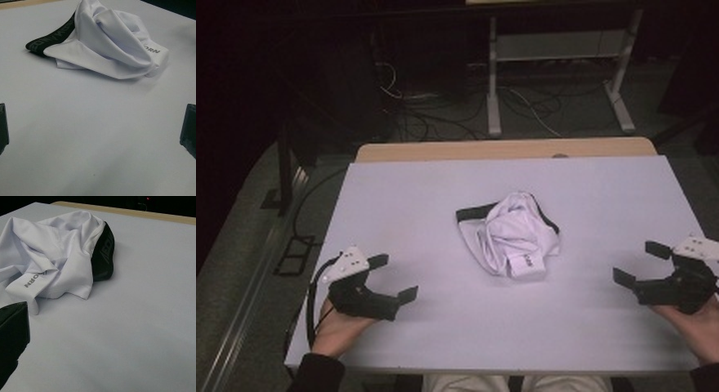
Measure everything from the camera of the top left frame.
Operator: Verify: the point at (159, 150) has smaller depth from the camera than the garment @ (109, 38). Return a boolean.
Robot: true
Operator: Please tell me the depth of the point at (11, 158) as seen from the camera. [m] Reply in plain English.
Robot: Relative to the camera, the point at (11, 158) sits at a depth of 0.146 metres.
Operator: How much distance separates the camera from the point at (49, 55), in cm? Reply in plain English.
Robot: Seen from the camera, the point at (49, 55) lies at a depth of 25.3 centimetres.
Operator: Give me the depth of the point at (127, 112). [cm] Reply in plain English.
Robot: The camera sees the point at (127, 112) at a depth of 21.9 centimetres.
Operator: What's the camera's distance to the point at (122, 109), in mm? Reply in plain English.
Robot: The estimated depth of the point at (122, 109) from the camera is 221 millimetres.
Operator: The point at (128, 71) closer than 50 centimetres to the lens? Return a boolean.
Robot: true
